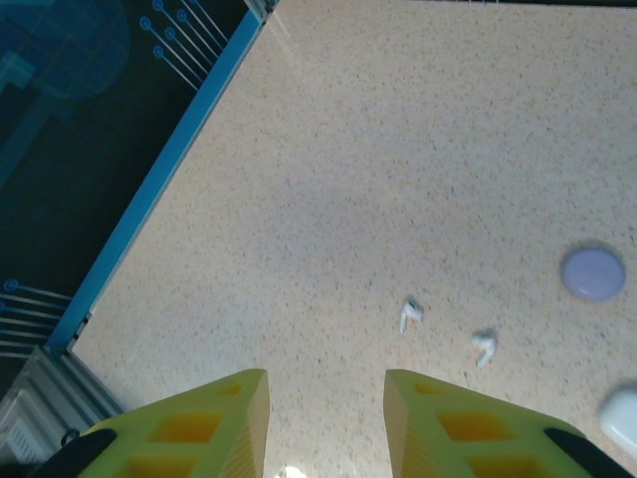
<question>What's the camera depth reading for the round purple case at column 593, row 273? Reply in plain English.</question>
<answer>The round purple case at column 593, row 273 sits about 34.6 centimetres away.</answer>
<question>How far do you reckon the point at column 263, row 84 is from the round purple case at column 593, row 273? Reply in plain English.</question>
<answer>Roughly 52.9 centimetres in a straight line.</answer>
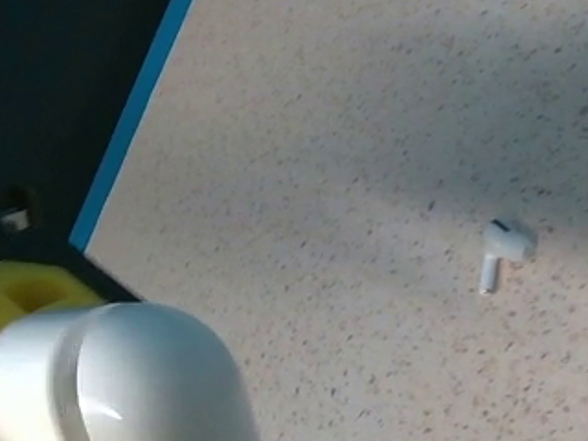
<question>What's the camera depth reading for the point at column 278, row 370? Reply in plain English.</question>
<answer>The point at column 278, row 370 sits about 39.8 centimetres away.</answer>
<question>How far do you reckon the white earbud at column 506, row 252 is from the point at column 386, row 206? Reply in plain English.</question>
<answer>Roughly 9.4 centimetres in a straight line.</answer>
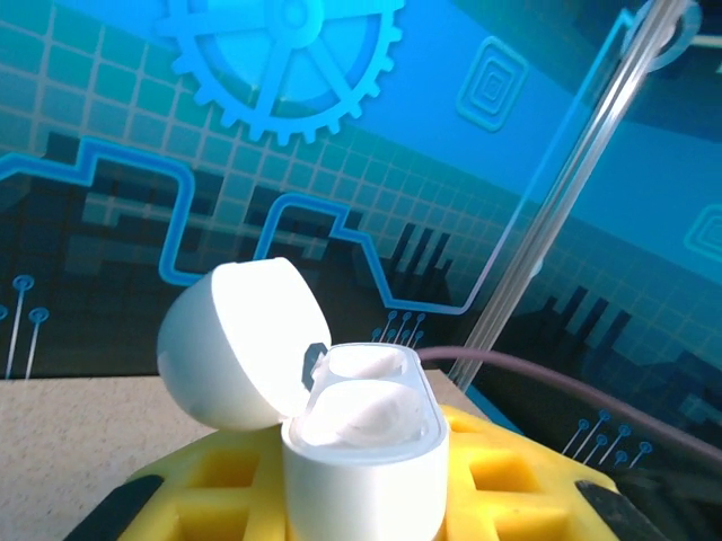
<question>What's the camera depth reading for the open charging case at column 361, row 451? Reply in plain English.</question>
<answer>The open charging case at column 361, row 451 sits about 5.1 centimetres away.</answer>
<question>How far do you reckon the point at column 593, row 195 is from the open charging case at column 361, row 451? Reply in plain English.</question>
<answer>Roughly 89.4 centimetres in a straight line.</answer>
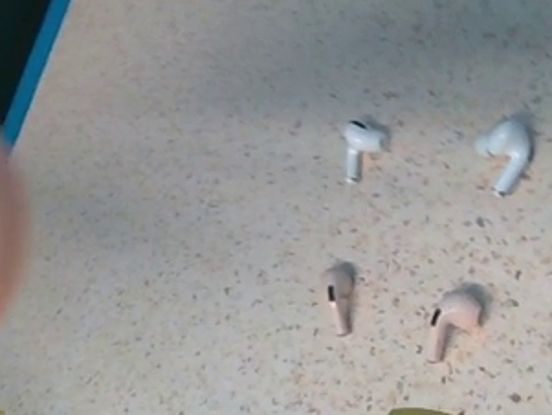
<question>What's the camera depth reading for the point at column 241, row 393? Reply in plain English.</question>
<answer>The point at column 241, row 393 sits about 38.5 centimetres away.</answer>
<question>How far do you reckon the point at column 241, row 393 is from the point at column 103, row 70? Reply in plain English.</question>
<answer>Roughly 34.7 centimetres in a straight line.</answer>
